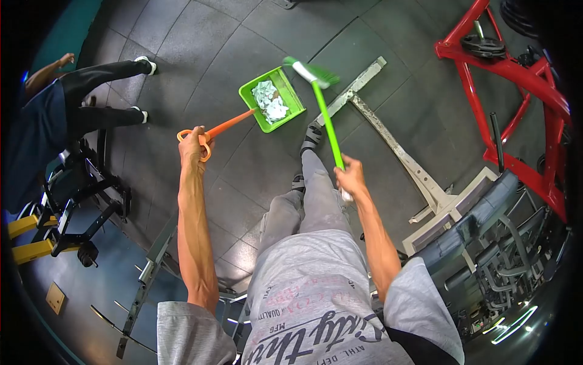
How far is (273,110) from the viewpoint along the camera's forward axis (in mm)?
1061

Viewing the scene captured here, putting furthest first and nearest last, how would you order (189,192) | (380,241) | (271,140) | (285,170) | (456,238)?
(285,170) → (271,140) → (456,238) → (380,241) → (189,192)

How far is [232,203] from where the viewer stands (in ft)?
4.916

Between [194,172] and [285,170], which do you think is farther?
[285,170]

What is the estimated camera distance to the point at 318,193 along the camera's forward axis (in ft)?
2.455

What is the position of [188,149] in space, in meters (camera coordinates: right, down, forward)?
(-0.215, -0.076, 0.346)

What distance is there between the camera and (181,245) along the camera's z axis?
1.028 feet

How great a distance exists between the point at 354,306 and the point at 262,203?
1300mm

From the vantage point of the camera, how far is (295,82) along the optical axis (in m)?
0.980

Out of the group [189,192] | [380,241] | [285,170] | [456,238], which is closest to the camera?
[189,192]

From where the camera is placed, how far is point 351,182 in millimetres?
448

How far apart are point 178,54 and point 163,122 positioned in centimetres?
58.5

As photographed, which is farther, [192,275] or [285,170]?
[285,170]

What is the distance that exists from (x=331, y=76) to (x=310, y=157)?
1.650 ft

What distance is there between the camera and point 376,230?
0.402 m

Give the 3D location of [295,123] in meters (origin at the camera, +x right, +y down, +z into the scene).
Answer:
(0.026, -0.392, 1.140)

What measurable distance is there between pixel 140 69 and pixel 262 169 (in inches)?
50.00

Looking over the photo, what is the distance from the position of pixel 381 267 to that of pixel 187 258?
42.1 centimetres

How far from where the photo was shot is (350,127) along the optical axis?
110.8cm

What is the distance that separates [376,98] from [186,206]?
46.54 inches

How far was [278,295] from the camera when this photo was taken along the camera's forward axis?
294mm

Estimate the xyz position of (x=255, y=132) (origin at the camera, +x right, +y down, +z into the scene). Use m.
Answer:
(-0.234, -0.346, 1.162)

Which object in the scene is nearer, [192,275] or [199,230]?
[192,275]
